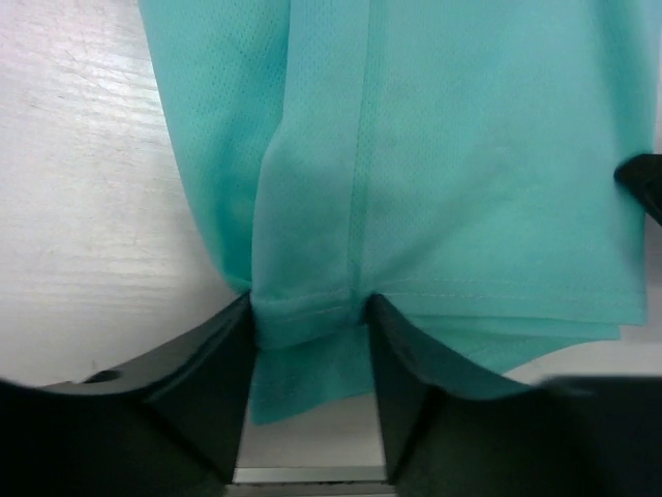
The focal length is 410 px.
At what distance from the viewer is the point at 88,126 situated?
0.426 ft

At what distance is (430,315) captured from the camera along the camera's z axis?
6.02 inches

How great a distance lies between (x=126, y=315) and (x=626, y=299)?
203mm

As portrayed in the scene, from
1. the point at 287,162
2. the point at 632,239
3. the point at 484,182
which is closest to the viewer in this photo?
the point at 287,162

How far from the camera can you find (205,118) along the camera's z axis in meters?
0.12

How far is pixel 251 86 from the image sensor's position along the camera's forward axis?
5.01 inches

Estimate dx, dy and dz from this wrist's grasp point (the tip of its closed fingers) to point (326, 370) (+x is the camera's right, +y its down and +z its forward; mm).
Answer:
(4, 27, 5)

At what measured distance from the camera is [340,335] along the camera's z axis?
0.498 ft

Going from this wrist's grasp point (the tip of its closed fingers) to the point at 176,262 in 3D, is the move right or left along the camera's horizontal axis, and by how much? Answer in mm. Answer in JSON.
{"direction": "left", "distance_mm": 49}

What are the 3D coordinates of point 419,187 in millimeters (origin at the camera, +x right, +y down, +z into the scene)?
(32, -23, 142)

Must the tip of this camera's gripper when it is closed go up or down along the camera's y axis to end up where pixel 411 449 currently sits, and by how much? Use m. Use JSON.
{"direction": "down", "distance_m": 0.020}

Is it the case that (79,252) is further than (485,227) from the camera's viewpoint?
No

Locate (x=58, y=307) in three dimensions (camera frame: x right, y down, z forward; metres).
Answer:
(-0.093, 0.019, 0.139)

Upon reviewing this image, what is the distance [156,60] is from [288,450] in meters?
0.15

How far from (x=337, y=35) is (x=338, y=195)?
0.05 meters

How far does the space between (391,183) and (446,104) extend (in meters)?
0.03

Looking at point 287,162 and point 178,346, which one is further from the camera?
point 287,162

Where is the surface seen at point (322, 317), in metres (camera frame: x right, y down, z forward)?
(-0.002, 0.022, 0.140)

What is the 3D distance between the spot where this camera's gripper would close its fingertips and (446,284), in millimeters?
50

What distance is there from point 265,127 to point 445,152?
0.207 ft

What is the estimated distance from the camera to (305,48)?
0.12 meters

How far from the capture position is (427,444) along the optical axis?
0.06 metres

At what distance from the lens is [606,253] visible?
0.558ft

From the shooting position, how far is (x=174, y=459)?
0.230 feet

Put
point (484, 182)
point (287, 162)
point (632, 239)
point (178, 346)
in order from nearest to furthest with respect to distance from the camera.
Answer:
point (178, 346) < point (287, 162) < point (484, 182) < point (632, 239)

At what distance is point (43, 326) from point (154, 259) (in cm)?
4.4

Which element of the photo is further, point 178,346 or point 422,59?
point 422,59
